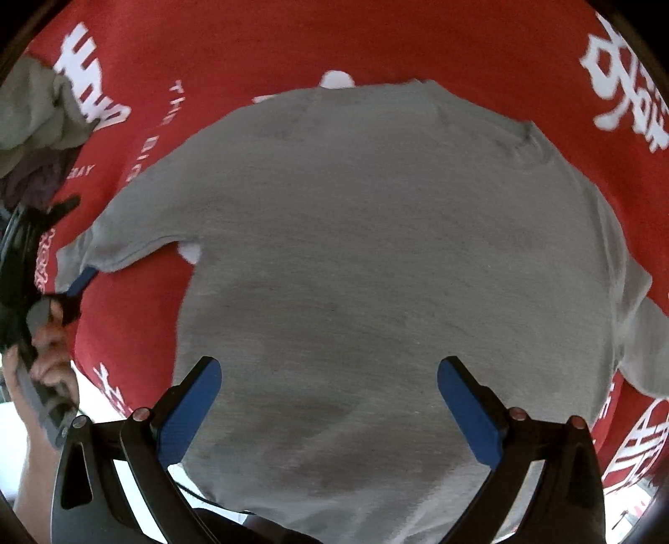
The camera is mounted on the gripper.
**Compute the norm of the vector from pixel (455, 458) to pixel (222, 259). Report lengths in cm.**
23.9

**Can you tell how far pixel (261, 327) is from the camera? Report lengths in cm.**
17.9

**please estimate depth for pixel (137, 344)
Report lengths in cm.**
21.4

